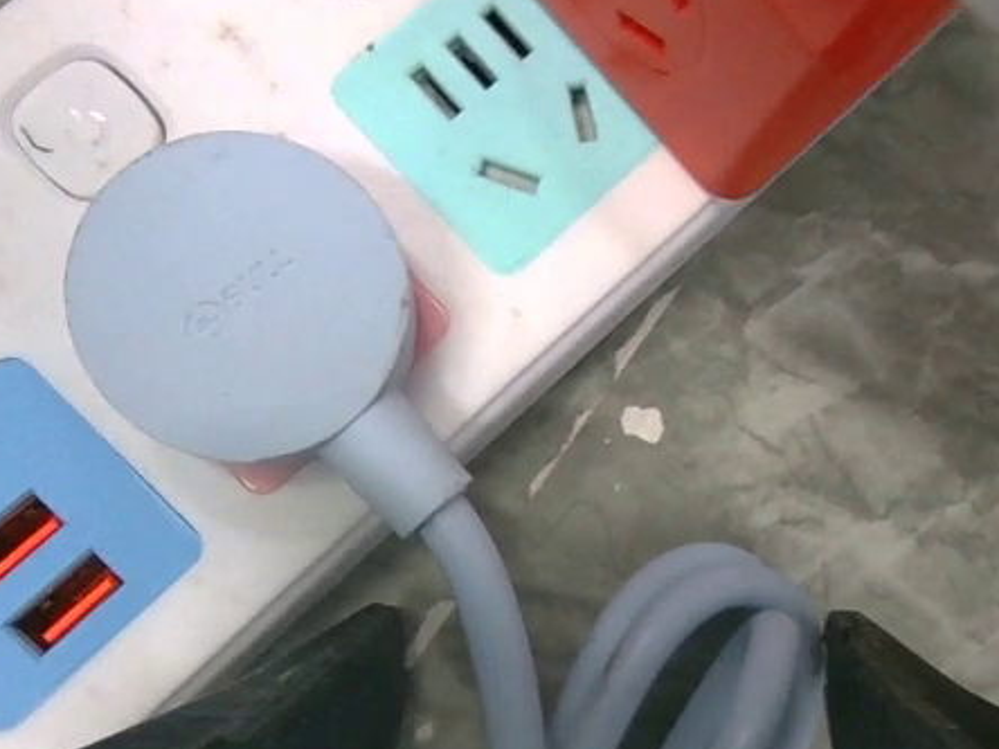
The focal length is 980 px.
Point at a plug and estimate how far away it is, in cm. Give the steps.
Pixel: (241, 309)
Edges: (232, 462), (341, 167)
Size in the image = √((341 − 232)² + (462 − 167)²) = 314 px
Physical size ≈ 3.5 cm
Distance = focal length × physical size ÷ size in the image = 980 × 3.5 ÷ 314 = 10.9 cm
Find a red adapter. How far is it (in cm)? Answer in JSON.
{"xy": [739, 57], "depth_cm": 10.7}
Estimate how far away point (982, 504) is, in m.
0.172
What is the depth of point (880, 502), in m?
0.169
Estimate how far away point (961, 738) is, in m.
0.093
